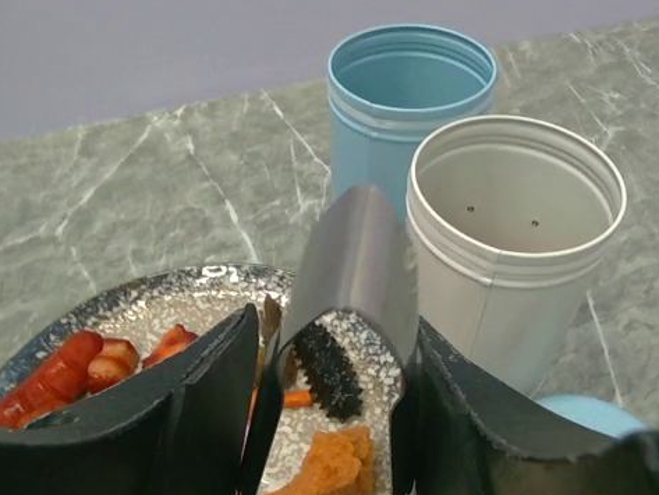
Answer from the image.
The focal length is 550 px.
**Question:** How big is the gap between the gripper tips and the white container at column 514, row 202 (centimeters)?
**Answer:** 22.4 centimeters

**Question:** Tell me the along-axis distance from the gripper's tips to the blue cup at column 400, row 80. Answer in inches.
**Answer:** 10.6 inches

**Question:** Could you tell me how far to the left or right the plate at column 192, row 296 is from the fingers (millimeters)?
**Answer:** left by 110 millimeters

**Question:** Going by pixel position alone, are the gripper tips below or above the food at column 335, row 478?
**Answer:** above

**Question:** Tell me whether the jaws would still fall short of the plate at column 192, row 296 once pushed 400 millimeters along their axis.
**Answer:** no

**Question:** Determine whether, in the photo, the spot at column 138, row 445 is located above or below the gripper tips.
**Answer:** below

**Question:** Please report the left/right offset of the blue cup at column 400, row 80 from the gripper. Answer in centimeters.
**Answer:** right by 3.8 centimeters

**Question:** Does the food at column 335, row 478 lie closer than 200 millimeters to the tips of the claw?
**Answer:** yes

